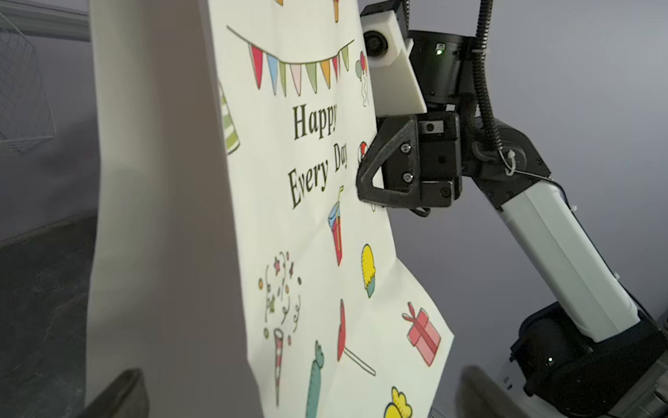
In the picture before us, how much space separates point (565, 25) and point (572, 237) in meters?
0.446

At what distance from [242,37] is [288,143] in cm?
4.8

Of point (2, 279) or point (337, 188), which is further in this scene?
point (2, 279)

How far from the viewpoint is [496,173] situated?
0.357 m

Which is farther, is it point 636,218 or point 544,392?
point 636,218

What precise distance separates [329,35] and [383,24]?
83 mm

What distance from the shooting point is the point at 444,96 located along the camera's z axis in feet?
1.131

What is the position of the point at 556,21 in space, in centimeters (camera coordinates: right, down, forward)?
(36.5, -29.4, 66.9)

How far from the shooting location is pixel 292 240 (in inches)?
5.79

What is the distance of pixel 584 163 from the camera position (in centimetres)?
71.2

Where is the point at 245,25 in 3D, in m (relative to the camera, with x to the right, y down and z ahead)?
(-0.026, -0.050, 0.108)

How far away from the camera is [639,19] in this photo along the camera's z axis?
0.645m

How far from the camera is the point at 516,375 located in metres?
0.489

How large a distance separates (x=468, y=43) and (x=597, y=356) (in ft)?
1.006

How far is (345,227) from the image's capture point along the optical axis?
229 millimetres

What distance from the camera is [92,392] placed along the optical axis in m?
0.112

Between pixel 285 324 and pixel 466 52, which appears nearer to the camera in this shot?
pixel 285 324

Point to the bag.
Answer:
(273, 187)
